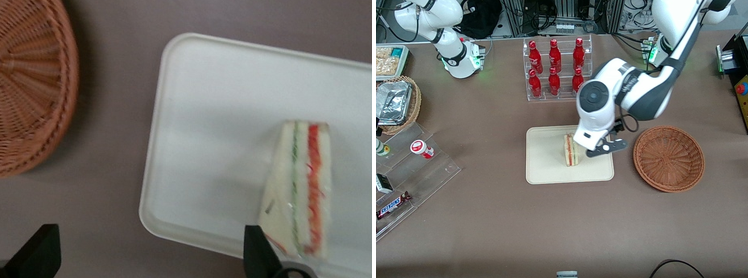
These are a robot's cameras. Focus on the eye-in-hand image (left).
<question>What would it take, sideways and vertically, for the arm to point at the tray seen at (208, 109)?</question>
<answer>Needs 5.0 cm to the right and 3.9 cm up to point at the tray seen at (208, 109).</answer>
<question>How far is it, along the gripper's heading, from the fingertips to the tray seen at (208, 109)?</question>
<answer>It's 22.2 cm.</answer>
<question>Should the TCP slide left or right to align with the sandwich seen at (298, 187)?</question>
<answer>The sandwich seen at (298, 187)? right.</answer>
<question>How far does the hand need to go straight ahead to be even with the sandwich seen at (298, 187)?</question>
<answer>Roughly 19.9 cm ahead of the tips.</answer>
